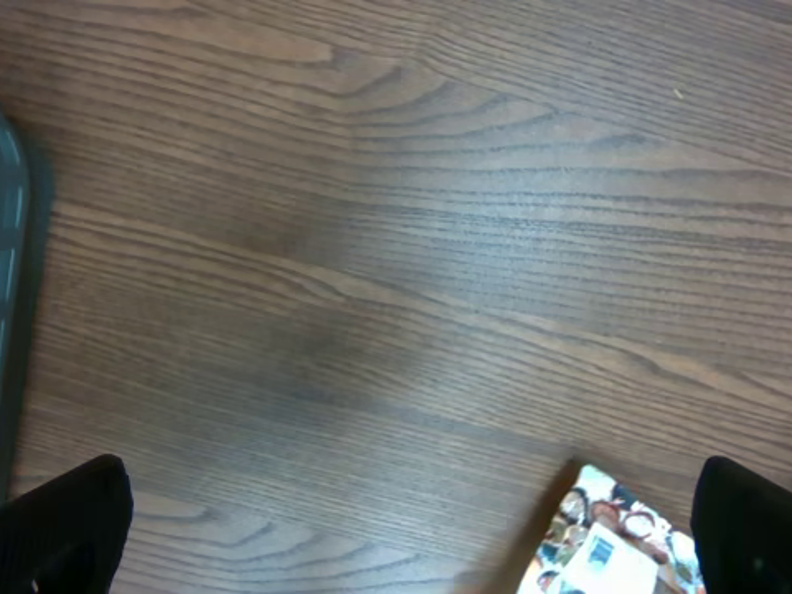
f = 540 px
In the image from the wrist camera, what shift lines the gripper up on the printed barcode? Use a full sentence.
The planar move that aligns the end effector with the printed barcode is 128 millimetres right and 226 millimetres down.
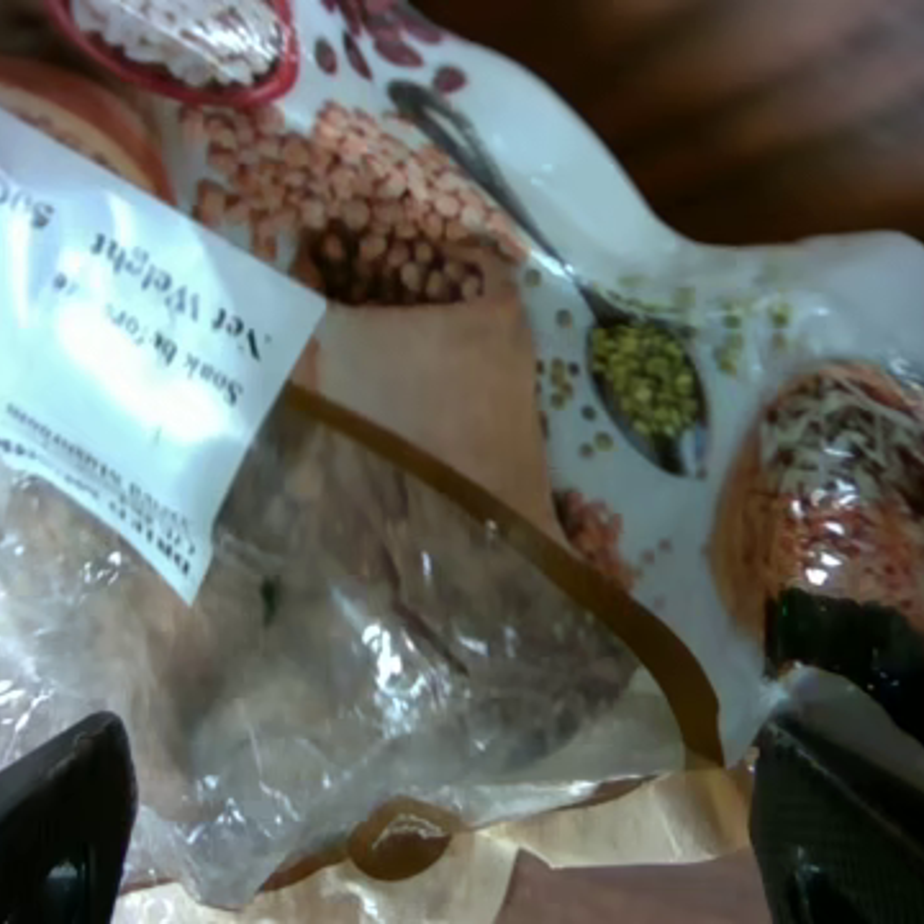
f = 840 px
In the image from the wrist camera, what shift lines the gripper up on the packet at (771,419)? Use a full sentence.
The planar move that aligns the end effector with the packet at (771,419) is 30 millimetres right and 43 millimetres up.
